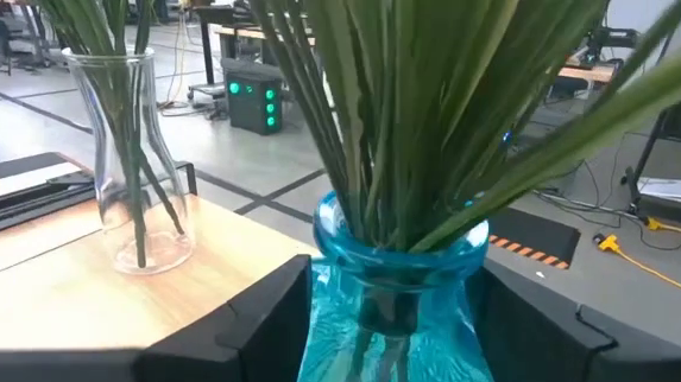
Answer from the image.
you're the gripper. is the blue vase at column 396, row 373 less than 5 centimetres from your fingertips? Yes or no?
Yes.
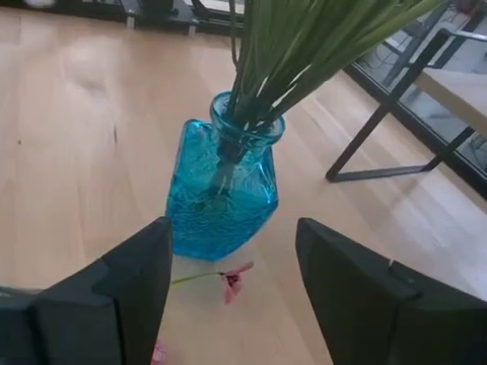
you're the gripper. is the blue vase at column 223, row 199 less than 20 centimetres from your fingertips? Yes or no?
Yes.
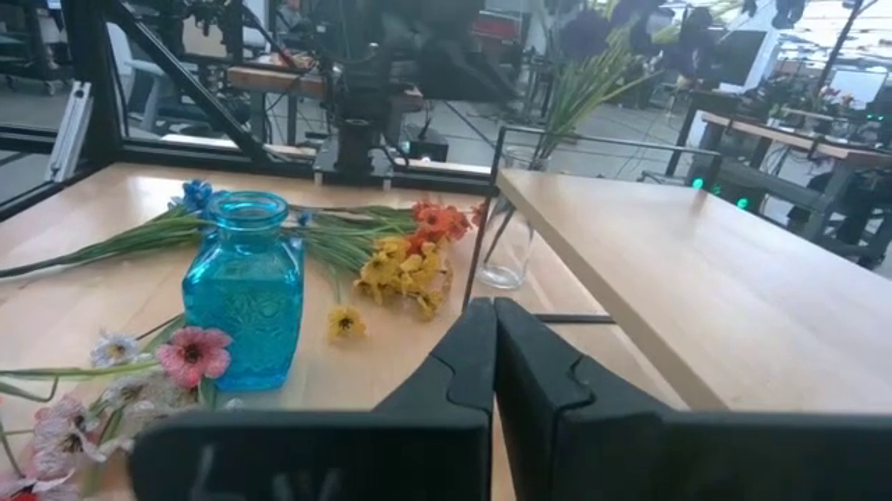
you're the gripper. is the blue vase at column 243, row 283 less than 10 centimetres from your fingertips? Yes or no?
No.
